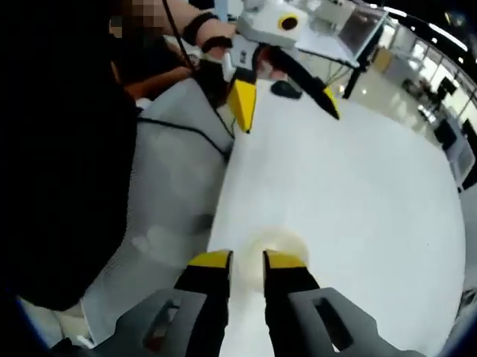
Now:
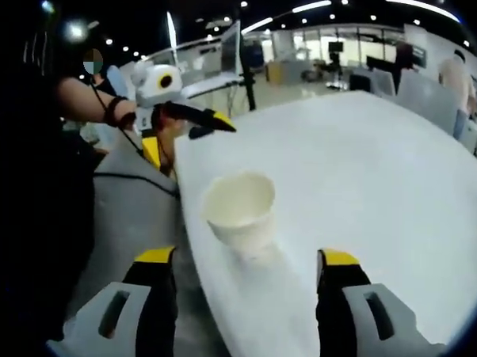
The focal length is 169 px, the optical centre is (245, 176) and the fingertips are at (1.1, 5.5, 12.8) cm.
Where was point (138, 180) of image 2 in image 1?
[192, 133]
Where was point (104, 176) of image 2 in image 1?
[151, 123]
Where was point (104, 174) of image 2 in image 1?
[151, 121]
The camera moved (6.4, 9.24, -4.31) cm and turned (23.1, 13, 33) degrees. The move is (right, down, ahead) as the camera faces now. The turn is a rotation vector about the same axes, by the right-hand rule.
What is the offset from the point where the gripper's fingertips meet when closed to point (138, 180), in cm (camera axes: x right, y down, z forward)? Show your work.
In image 1: (192, 133)
Lens distortion: large, but it has little effect on this depth
With the camera's turn undone = (192, 133) rotated by (-23.1, -13, -33) degrees = (149, 251)
Parallax in y = 251 − 180 = 71 px
Pixels from centre = 251 − 176 = 75 px
Depth = (focal length × move down − pixels from centre × move ahead) ÷ parallax = (169 × 9.24 − 75 × (-4.31)) ÷ 71 = (1561.56 − (-323.25)) ÷ 71 = 1884.81 ÷ 71 = 26.5 cm
Right of the camera ≈ -19.8 cm
Down from the camera ≈ 0.7 cm
From the fingertips = (right, down, depth) − fingertips = (-19.8, 0.7, 26.5) − (1.1, 5.5, 12.8) = (-20.9, -4.8, 13.7) cm
Would closing now pinch that exact spot? no
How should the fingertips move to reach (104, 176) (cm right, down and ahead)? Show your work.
In image 1: (151, 123)
Lens distortion: large, but it has little effect on this depth
With the camera's turn undone = (151, 123) rotated by (-23.1, -13, -33) degrees = (94, 271)
Parallax in y = 271 − 176 = 95 px
Pixels from centre = 271 − 176 = 95 px
Depth = (focal length × move down − pixels from centre × move ahead) ÷ parallax = (169 × 9.24 − 95 × (-4.31)) ÷ 95 = (1561.56 − (-409.45)) ÷ 95 = 1971.01 ÷ 95 = 20.7 cm
Right of the camera ≈ -23.3 cm
Down from the camera ≈ -0.1 cm
From the fingertips = (right, down, depth) − fingertips = (-23.3, -0.1, 20.7) − (1.1, 5.5, 12.8) = (-24.4, -5.6, 7.9) cm
Would closing now pinch that exact spot? no
